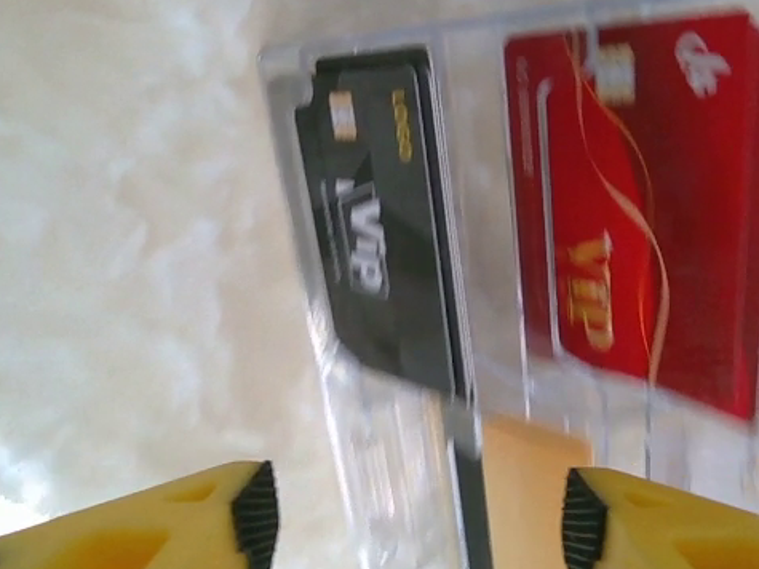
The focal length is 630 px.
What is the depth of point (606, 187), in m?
0.142
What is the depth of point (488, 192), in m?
0.212
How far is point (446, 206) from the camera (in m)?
0.147
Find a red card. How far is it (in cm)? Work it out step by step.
Pixel: (652, 192)
Edge pixels: (626, 372), (642, 22)
Apparent span = √((642 − 626)² + (372 − 22)²) = 350 px
Actual span ≈ 8.2 cm
Depth = focal length × actual span / apparent span = 630 × 8.2 / 350 = 14.8 cm
